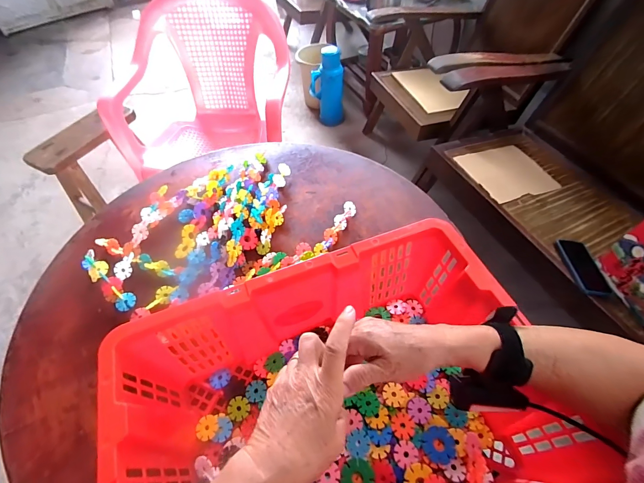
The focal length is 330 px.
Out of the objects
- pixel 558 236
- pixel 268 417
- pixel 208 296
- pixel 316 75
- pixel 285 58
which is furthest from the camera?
pixel 316 75

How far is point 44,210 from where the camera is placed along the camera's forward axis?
137.5 centimetres

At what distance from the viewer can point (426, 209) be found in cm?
68.3

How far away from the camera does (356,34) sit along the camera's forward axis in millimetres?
2075

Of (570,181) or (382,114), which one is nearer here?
(570,181)

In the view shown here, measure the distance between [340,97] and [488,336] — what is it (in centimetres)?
148.8

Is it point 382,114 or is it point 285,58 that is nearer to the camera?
point 285,58

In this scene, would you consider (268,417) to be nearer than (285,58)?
Yes

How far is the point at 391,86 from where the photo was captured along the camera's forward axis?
4.314 feet

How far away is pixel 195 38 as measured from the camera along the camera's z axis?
3.473 ft

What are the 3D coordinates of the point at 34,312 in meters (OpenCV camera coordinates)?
(-0.500, 0.124, 0.571)

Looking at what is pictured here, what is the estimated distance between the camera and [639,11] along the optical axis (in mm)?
868

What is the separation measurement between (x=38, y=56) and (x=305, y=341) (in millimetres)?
2817

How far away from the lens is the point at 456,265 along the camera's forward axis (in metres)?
0.457

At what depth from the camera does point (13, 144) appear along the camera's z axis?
1.573 m

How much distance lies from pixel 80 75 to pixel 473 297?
2.439 meters

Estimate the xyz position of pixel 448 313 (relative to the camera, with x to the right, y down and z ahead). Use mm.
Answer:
(192, 110, 499)

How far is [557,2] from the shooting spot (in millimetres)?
1079

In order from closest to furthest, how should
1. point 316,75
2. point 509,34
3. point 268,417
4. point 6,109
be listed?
point 268,417 → point 509,34 → point 316,75 → point 6,109

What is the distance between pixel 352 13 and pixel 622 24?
971mm

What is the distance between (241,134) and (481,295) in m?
0.998

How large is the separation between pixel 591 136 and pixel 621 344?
3.336 ft

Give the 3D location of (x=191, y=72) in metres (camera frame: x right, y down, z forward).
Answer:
(-0.440, -0.570, 1.110)
